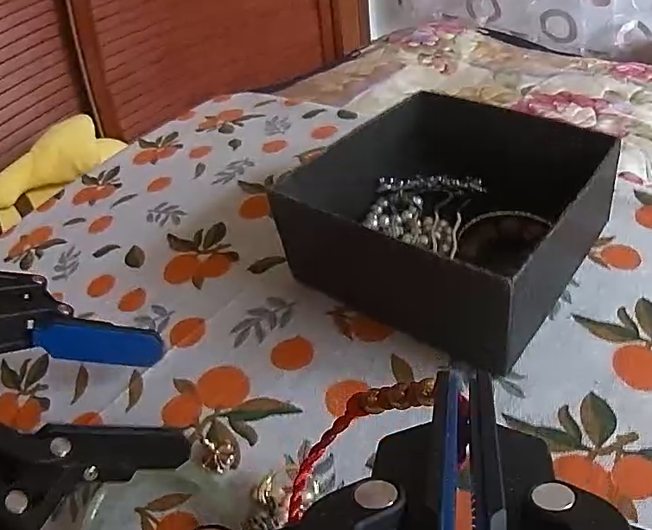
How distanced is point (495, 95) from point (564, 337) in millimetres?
1054

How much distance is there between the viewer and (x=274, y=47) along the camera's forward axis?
4.104ft

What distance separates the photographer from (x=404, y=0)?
7.061 feet

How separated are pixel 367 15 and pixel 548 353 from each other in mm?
2401

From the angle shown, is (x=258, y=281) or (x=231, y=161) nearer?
(x=258, y=281)

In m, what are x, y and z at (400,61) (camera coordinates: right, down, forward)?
(0.169, -0.507, 1.258)

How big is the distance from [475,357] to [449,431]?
121 millimetres

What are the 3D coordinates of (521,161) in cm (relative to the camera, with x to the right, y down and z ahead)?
(10.5, -5.7, 27.4)

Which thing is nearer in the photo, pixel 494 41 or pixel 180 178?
pixel 180 178

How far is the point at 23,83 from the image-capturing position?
0.816 metres

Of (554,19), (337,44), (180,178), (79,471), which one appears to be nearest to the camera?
(79,471)

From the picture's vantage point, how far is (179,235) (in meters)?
0.340

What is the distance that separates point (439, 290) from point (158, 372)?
144mm

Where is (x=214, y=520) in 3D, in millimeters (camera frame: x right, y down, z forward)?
(-48, 96, 187)

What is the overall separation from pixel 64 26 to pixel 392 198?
33.79 inches

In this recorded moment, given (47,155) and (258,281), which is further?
(47,155)

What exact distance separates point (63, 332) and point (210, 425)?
75 millimetres

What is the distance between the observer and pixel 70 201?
1.364 ft

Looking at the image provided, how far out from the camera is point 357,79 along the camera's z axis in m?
1.172

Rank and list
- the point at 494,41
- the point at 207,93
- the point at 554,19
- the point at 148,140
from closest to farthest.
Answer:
the point at 148,140 → the point at 207,93 → the point at 494,41 → the point at 554,19

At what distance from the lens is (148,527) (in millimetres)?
188

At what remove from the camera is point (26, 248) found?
1.227 ft

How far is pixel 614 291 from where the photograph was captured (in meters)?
0.231
